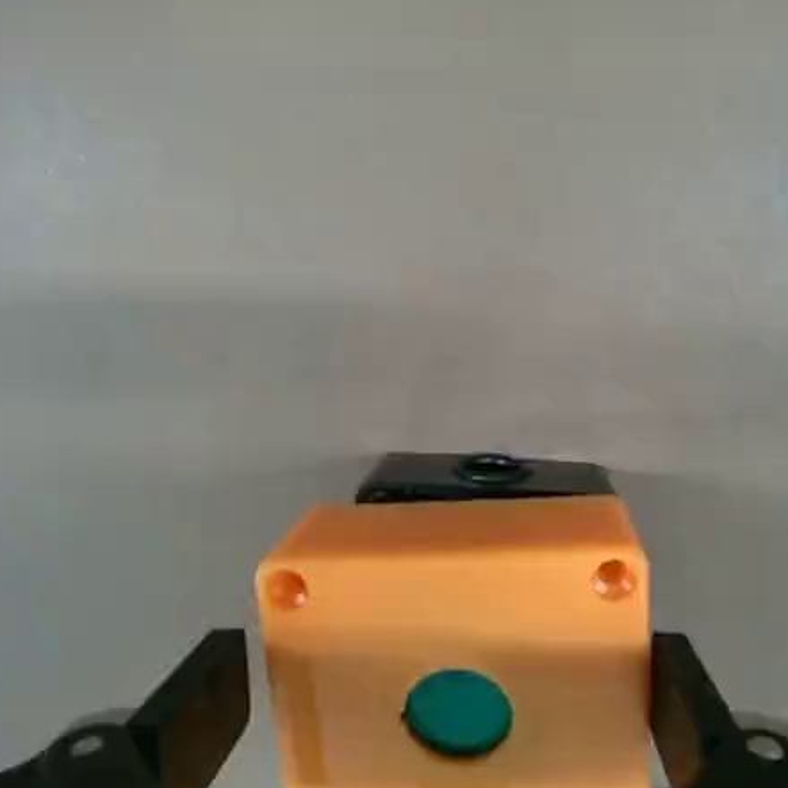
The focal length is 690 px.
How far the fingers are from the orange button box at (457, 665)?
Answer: ~2.4 centimetres
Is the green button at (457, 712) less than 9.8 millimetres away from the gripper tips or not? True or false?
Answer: False
